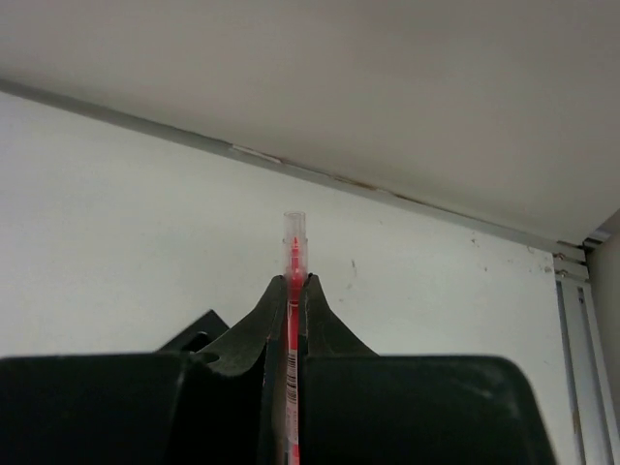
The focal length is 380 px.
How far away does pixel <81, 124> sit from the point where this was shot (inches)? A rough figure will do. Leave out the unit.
22
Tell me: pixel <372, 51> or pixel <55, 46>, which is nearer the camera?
pixel <372, 51>
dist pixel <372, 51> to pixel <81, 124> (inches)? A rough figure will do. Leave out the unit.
17
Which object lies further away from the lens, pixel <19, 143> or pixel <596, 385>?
pixel <19, 143>
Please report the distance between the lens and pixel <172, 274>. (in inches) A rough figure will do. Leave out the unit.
17
